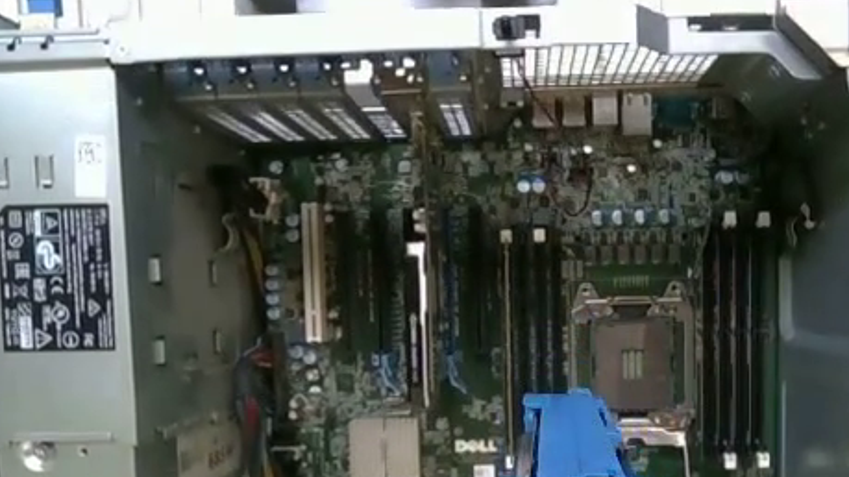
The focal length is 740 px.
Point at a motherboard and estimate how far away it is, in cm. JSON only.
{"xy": [431, 357], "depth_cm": 39.7}
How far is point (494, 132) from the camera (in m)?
0.46
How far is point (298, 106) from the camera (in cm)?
36.9
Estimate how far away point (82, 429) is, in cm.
32.5
